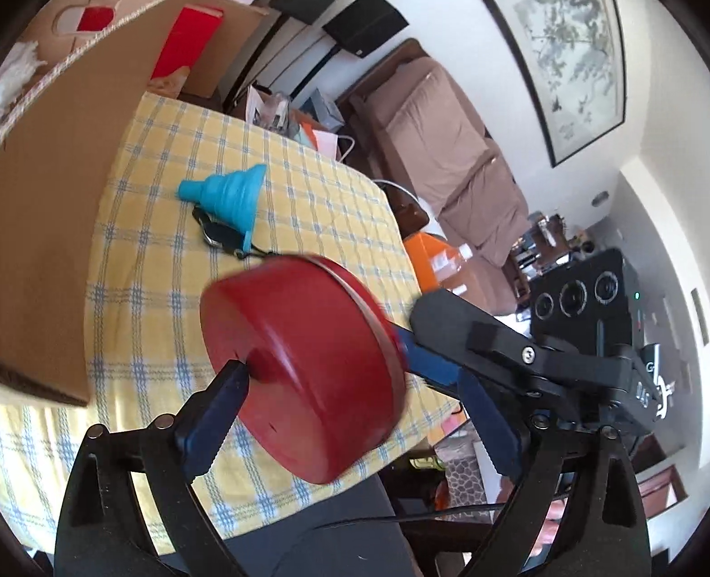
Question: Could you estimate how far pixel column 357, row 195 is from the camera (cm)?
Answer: 40

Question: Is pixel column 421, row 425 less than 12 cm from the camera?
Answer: Nope

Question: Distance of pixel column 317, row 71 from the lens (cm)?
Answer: 74

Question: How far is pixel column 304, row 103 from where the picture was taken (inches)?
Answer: 37

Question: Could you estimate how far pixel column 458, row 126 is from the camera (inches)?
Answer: 37

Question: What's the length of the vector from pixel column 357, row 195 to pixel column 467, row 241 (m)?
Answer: 1.37

